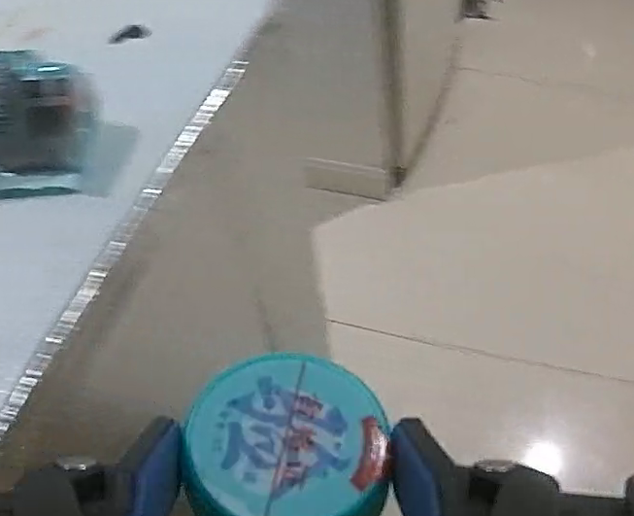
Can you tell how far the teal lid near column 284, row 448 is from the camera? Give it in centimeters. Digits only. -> 12.7
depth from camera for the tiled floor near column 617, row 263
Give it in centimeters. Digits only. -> 123.4
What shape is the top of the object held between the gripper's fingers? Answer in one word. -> Round
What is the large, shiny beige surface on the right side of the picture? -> A tiled floor
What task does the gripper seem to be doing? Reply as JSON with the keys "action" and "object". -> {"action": "holding or moving", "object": "teal round-topped container"}
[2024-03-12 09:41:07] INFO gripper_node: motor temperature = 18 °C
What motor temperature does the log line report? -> The log line reports a motor temperature of 18 °C.
